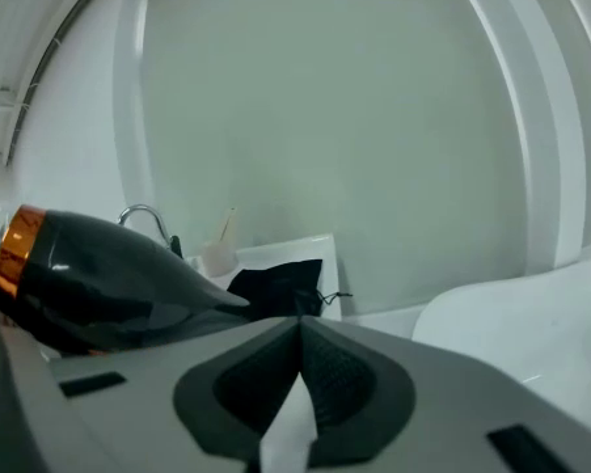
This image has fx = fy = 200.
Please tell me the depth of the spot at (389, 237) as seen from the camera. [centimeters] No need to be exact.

66 centimeters

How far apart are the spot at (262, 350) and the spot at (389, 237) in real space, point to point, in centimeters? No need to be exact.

68 centimeters

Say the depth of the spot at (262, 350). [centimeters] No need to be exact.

8 centimeters

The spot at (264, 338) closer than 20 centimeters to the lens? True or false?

true

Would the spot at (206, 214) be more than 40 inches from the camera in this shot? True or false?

false

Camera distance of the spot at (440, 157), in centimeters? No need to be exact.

56 centimeters

